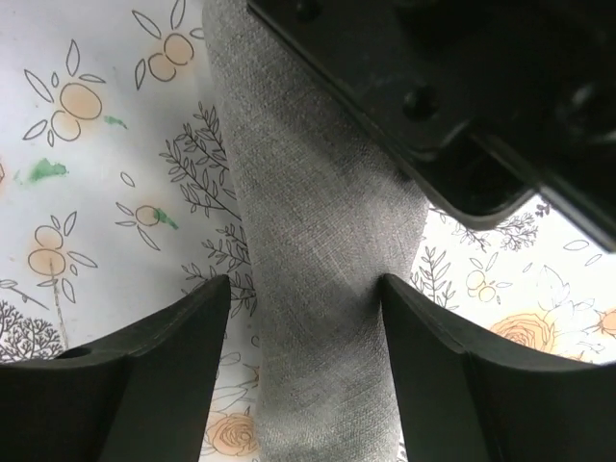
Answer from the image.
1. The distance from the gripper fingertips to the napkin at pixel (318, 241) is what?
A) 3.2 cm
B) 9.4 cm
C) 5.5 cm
A)
